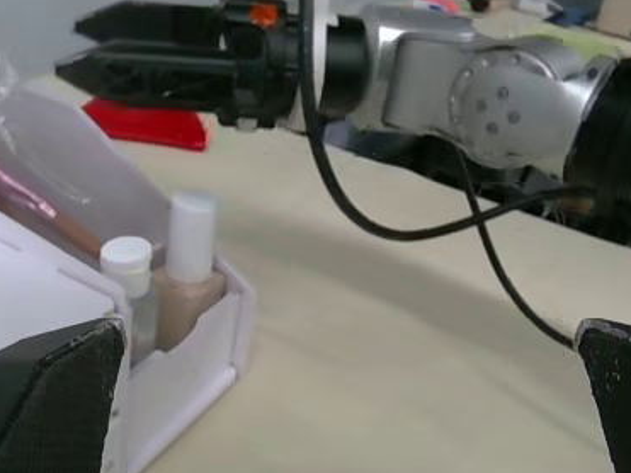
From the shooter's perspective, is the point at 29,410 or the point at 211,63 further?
the point at 211,63

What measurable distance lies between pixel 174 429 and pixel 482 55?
0.240 m

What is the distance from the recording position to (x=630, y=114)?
29.5 cm

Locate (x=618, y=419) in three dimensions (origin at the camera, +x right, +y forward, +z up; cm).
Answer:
(4.1, 9.1, -2.5)

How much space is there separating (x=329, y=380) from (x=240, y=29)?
23.0 centimetres

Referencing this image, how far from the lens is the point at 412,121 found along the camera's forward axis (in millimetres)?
352

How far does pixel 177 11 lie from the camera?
1.105 ft

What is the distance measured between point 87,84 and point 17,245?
0.262 feet

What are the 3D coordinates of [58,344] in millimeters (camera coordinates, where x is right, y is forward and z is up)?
(-32, 81, -13)

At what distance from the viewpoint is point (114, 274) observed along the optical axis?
30.0 cm

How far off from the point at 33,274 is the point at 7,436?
9.27 inches

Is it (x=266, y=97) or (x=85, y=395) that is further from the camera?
(x=266, y=97)

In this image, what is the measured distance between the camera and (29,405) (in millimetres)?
67

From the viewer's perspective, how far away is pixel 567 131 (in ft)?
1.004

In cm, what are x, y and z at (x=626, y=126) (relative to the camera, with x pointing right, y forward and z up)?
(13.4, 29.6, 4.7)

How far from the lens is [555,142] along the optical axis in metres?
0.310

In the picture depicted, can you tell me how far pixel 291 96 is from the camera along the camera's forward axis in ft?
1.036

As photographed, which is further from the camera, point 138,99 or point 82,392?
point 138,99

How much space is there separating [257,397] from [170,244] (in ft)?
0.393

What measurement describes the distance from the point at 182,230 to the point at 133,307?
6.3 centimetres

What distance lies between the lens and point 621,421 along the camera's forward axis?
0.090 m
